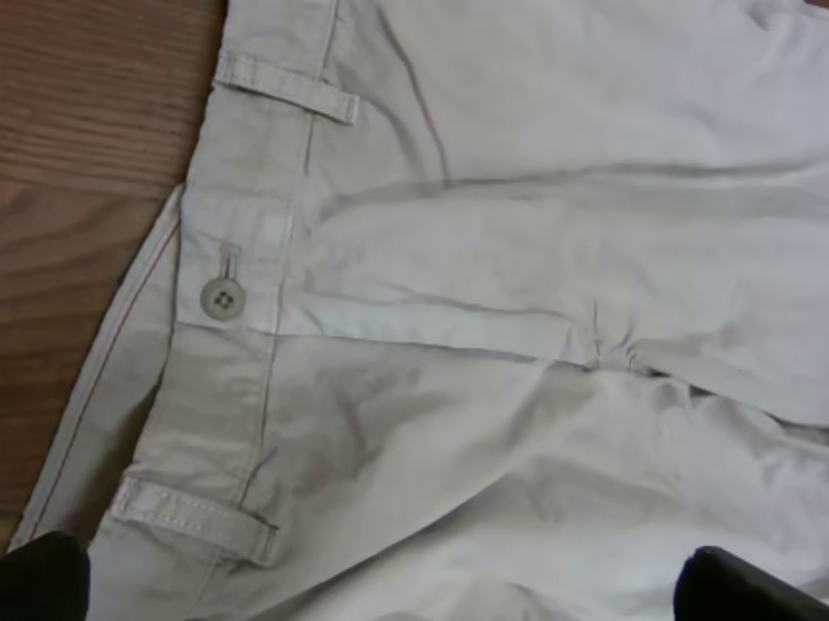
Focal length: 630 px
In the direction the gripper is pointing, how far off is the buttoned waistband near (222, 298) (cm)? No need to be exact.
~17 cm.

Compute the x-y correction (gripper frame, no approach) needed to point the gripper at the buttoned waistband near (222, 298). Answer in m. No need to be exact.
Left: 0.07 m / down: 0.02 m.

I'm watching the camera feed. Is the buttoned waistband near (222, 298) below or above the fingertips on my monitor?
Above.

